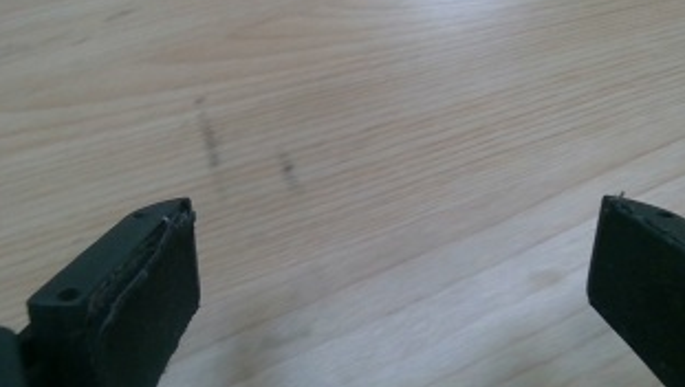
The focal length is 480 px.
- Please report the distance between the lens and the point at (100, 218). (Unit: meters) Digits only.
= 0.143
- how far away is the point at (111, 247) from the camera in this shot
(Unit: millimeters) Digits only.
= 74
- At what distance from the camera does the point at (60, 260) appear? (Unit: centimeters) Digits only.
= 13.6
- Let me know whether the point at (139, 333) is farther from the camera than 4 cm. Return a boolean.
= true
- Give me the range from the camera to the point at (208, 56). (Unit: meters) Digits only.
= 0.174
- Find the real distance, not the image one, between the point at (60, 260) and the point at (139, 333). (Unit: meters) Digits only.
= 0.080
